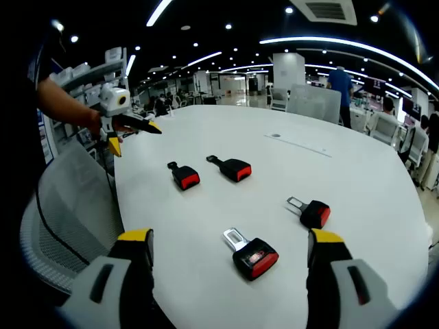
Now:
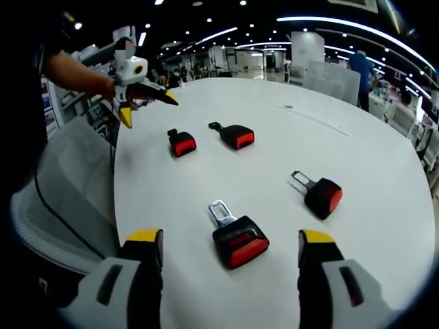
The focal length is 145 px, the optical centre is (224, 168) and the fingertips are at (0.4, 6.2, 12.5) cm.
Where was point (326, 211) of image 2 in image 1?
[319, 226]
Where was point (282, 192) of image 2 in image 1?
[280, 216]
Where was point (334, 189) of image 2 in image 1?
[323, 208]
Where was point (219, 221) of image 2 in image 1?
[235, 245]
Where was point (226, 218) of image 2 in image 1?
[241, 242]
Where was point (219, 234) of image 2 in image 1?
[239, 254]
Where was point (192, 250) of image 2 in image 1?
[215, 271]
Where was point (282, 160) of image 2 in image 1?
[277, 188]
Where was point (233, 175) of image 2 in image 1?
[238, 205]
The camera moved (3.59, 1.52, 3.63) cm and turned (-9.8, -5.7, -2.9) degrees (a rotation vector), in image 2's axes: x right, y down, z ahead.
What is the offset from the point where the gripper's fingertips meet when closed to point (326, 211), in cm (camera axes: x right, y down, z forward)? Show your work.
In image 1: (319, 226)
Lens distortion: too large to triangulate
Depth by eye: about 14.5 cm
Right of the camera: about 13.0 cm
Down from the camera: about 5.5 cm
From the fingertips = (right, down, depth) - fingertips = (13.0, 5.5, 14.5) - (0.4, 6.2, 12.5) = (12.6, -0.7, 2.0) cm
Would closing now pinch that exact spot? no
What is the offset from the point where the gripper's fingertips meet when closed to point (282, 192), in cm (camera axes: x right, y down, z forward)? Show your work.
In image 1: (280, 216)
Lens distortion: too large to triangulate
Depth by eye: about 20.1 cm
Right of the camera: about 8.6 cm
Down from the camera: about 3.7 cm
From the fingertips = (right, down, depth) - fingertips = (8.6, 3.7, 20.1) - (0.4, 6.2, 12.5) = (8.2, -2.5, 7.6) cm
Would closing now pinch that exact spot? no
